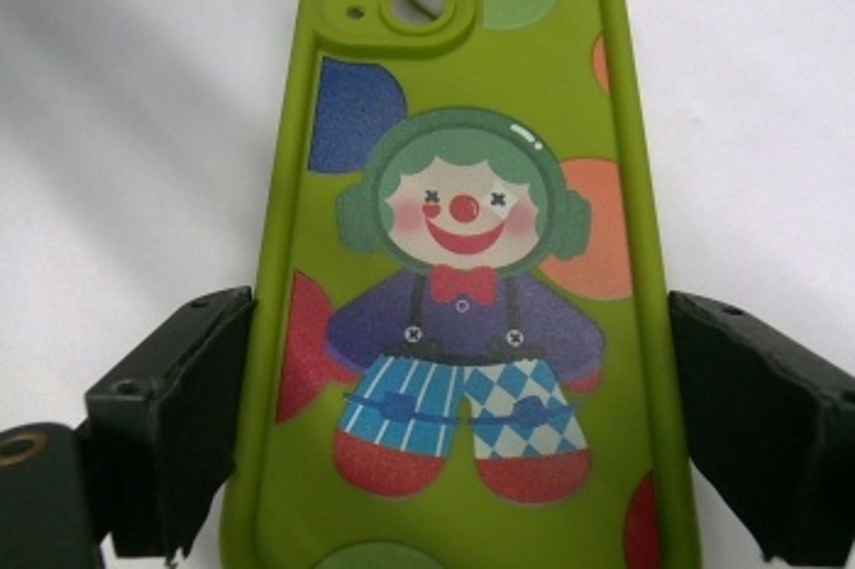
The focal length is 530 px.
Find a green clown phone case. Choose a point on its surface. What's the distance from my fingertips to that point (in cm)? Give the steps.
Where the fingertips would meet: at (445, 319), depth ≈ 11.2 cm
Green clown phone case: at (462, 433), depth ≈ 7.6 cm
Forward = object depth - fingertip depth = 7.6 - 11.2 = -3.6 cm
Right of the fingertips ≈ 0.0 cm
Down from the fingertips ≈ 1.4 cm
Straight-line distance = √(forward² + right² + down²) = √((-3.6)² + 0.0² + 1.4²) = 3.9 cm
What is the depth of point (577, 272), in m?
0.085
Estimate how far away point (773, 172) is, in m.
0.117
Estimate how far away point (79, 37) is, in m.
0.130
